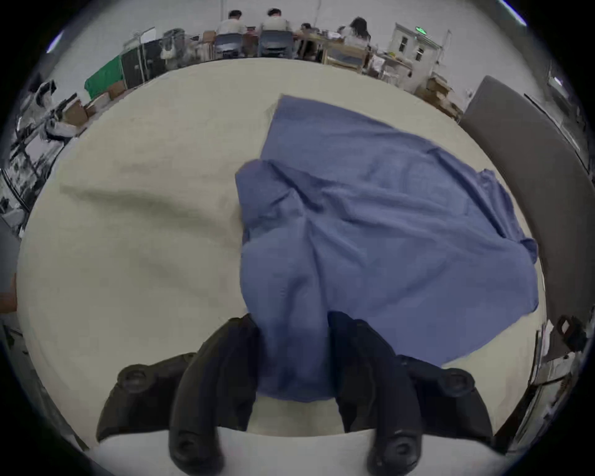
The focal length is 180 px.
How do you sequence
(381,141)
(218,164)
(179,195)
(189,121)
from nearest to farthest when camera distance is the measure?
(179,195)
(218,164)
(189,121)
(381,141)

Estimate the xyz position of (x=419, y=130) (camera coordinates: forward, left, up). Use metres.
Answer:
(0.288, -0.278, 0.246)

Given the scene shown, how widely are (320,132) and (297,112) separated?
0.186 feet

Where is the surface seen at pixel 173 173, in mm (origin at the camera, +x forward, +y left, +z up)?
(139, 123, 65)

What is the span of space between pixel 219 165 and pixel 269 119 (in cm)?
11.3

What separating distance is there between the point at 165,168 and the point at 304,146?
0.510ft

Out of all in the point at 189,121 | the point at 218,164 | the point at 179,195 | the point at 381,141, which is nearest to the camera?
the point at 179,195

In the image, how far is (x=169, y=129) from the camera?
180 millimetres

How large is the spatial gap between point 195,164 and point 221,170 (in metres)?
0.033

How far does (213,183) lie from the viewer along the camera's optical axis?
139 mm

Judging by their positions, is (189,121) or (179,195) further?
(189,121)

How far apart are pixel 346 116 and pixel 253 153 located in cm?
16.3

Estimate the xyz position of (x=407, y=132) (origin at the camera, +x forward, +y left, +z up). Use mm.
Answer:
(259, -213, 208)

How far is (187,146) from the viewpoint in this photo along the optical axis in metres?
0.161

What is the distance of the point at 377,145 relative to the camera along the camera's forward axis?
22.4 cm

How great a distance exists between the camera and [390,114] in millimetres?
298

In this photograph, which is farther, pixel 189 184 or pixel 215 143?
pixel 215 143

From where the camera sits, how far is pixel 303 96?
0.267 m

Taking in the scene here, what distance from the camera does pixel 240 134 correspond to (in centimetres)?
17.8

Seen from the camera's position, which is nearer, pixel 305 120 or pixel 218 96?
pixel 305 120

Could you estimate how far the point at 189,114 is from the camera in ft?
0.671

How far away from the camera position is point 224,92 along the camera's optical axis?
0.846 ft

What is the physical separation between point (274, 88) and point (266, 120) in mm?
175
